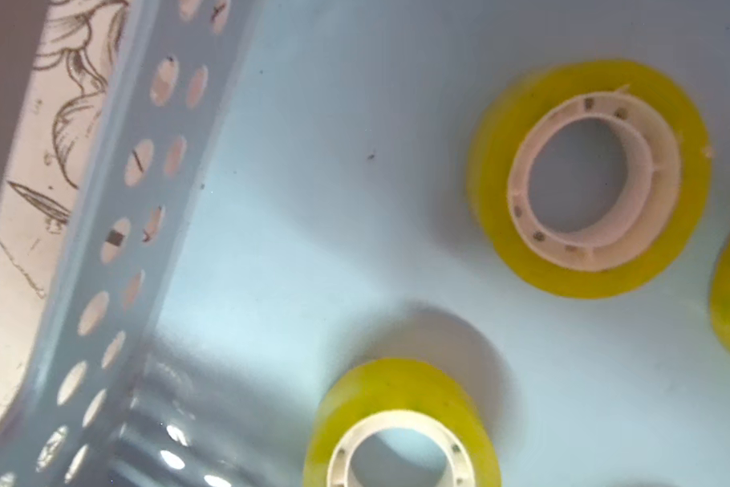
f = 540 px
Planning a pinch grasp: is the yellow tape roll at (602,260) narrower than the 0.03 meters finger gap?
(1) Yes
(2) No
=> (2)
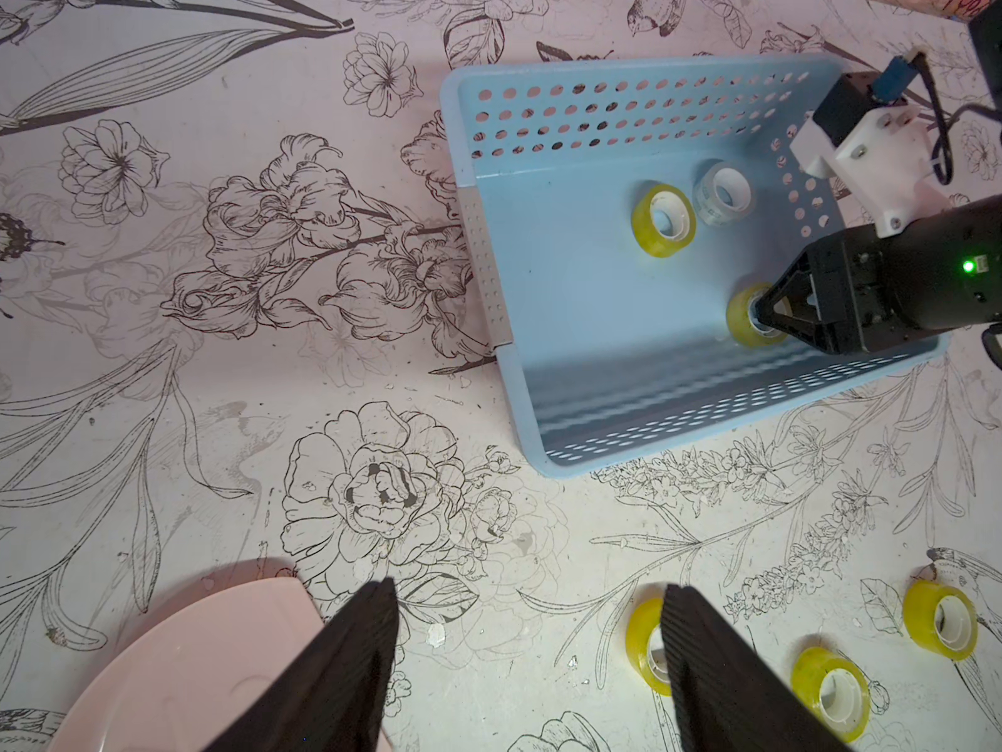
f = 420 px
Planning a pinch grasp: is the small glossy yellow tape roll at (667,199) narrower than the 0.03 meters finger gap?
(1) Yes
(2) No
=> (2)
